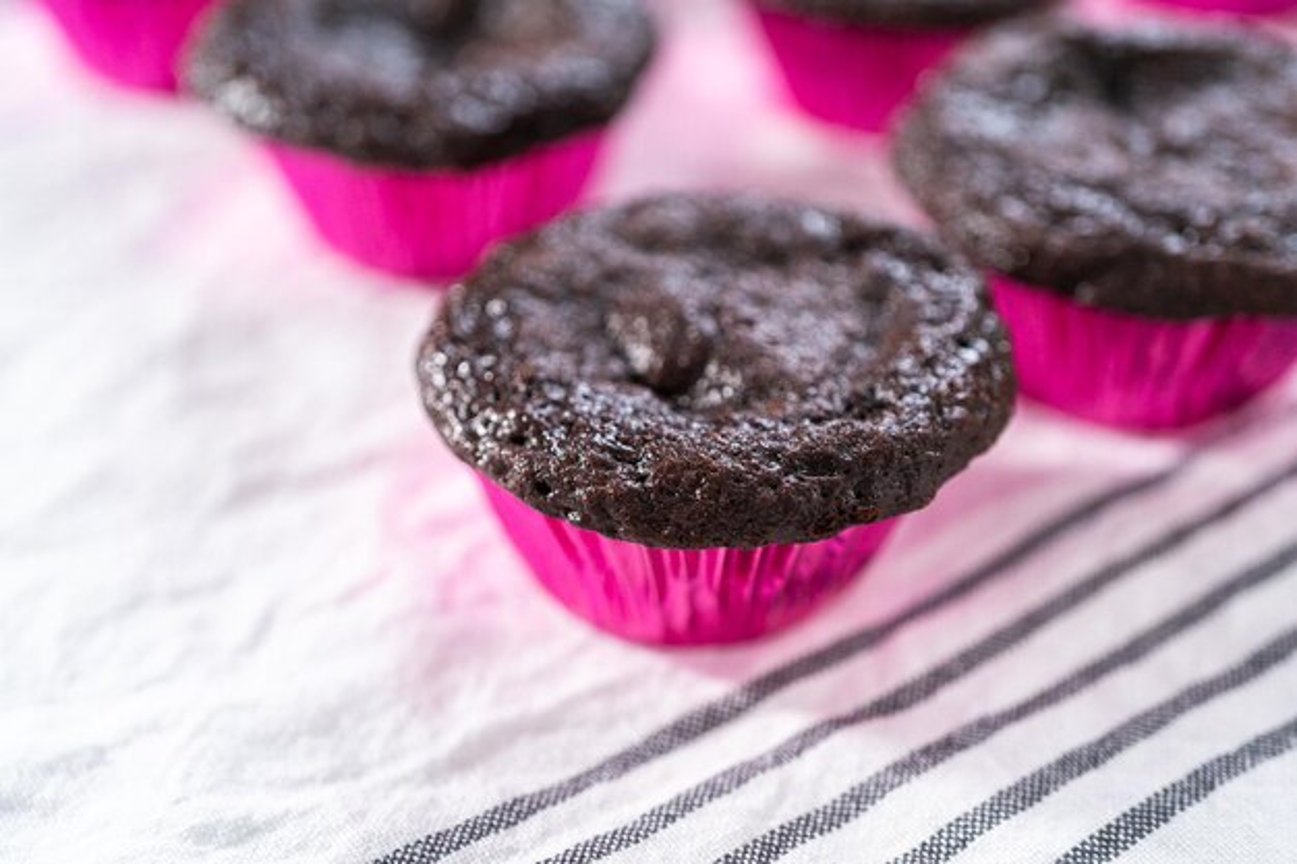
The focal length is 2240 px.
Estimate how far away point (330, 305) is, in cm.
35.5
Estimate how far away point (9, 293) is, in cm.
35.4
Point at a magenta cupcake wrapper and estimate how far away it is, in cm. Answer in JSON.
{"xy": [682, 577], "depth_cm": 28.2}
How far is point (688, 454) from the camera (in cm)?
26.8
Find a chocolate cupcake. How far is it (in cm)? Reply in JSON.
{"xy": [713, 405], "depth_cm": 28.4}
